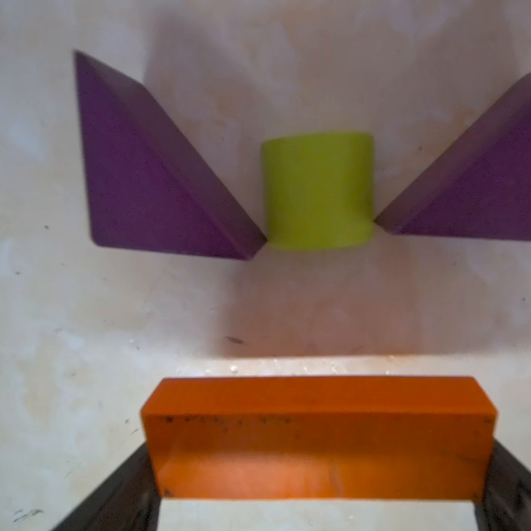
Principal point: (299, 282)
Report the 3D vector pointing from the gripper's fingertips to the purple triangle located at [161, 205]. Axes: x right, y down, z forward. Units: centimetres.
(-3.7, -6.8, -1.5)
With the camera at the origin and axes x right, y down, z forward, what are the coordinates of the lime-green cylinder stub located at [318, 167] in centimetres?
(0.4, -3.0, 9.0)
